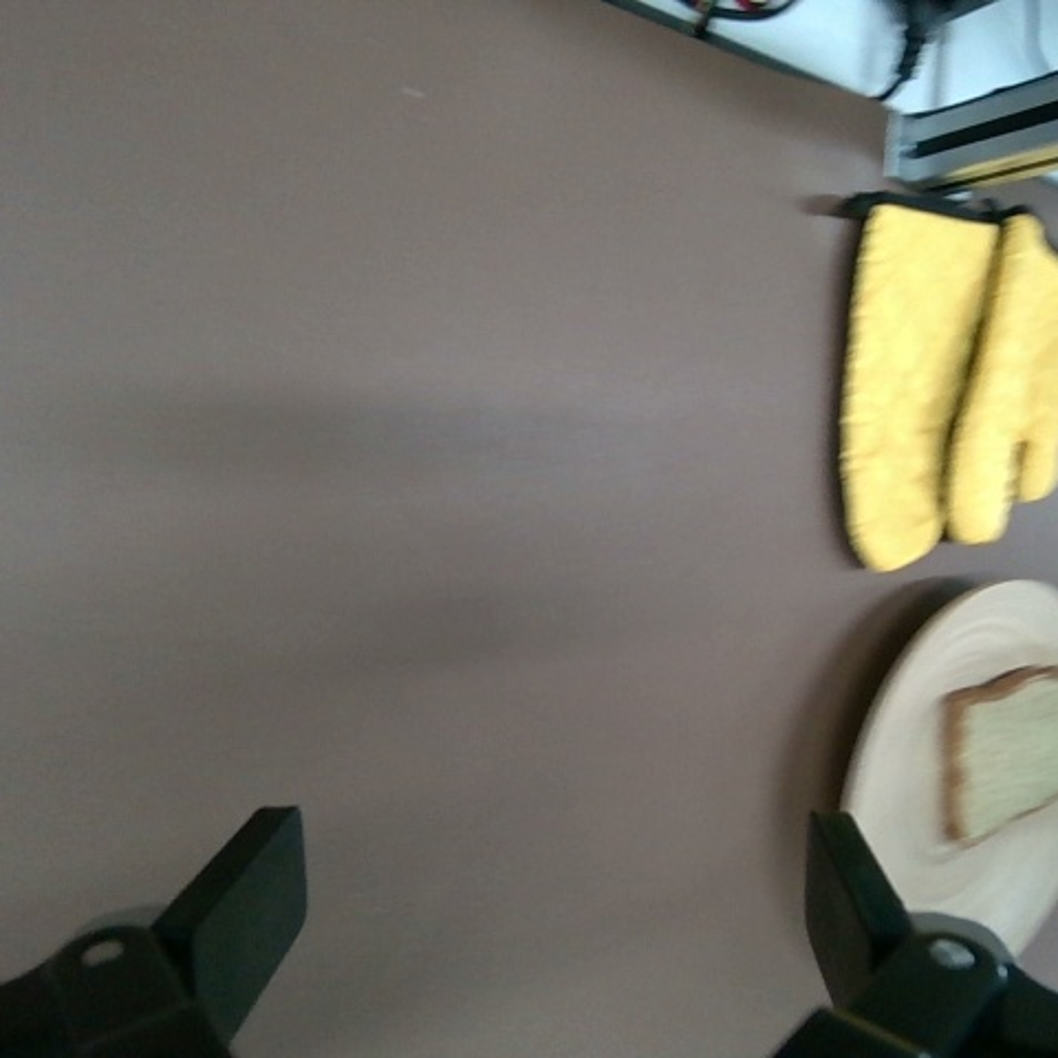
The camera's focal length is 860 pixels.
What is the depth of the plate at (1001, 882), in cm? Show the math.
Physical size: about 25.4 cm
Opposite edges: (922, 910), (1054, 590)
Apparent size = sqrt((1054 - 922)^2 + (910 - 590)^2) = 346 px
Distance from the camera = focal length * physical size / apparent size = 860 * 25.4 / 346 = 63.1 cm
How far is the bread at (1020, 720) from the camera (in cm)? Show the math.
Physical size: about 11.4 cm
Opposite edges: (1020, 668), (1020, 814)
Apparent size = 814 - 668 = 146 px
Distance from the camera = focal length * physical size / apparent size = 860 * 11.4 / 146 = 67.2 cm
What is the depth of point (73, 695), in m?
0.32
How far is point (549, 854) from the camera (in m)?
0.45
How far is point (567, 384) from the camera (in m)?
0.42
